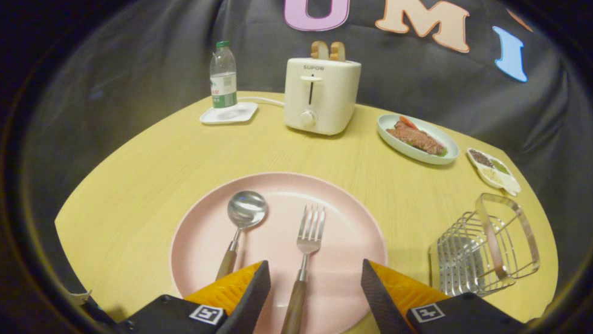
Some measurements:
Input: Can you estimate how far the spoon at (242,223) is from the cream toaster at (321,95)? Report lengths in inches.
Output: 10.8 inches
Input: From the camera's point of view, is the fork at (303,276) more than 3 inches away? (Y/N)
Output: Y
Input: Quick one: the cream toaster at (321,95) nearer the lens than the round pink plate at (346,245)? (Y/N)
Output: N
